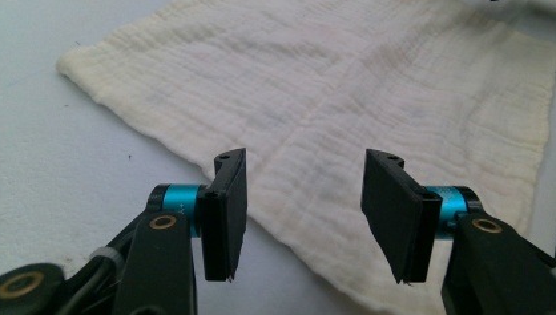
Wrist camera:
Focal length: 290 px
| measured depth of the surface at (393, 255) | 8 centimetres |
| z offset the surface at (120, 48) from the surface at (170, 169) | 6 centimetres |
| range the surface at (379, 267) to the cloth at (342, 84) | 13 centimetres |
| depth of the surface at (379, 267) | 13 centimetres |
